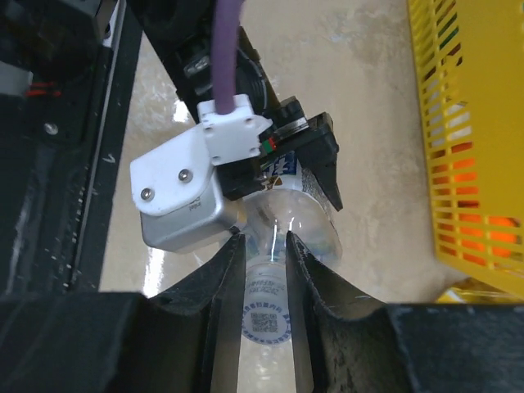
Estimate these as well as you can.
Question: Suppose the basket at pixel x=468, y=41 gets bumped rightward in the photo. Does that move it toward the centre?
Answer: No.

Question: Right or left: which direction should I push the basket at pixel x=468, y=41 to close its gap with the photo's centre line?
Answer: Left.

